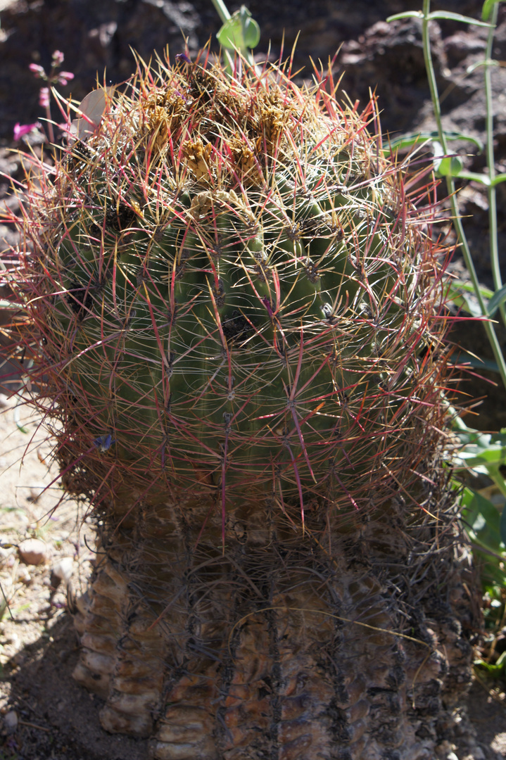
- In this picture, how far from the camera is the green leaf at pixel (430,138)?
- 69.7 cm
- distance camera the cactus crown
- 53.8 cm
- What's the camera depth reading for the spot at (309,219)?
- 55.1 cm
